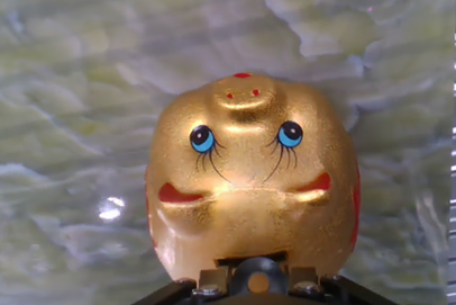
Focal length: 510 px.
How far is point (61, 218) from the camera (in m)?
0.414
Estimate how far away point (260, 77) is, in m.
0.264
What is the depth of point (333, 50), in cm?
31.6
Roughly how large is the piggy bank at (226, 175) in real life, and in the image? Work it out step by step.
Actual size ≈ 11.7 cm
Opposite edges: (145, 178), (357, 171)
Size in pixels = sqrt((357 - 145)^2 + (178 - 171)^2) = 212 px
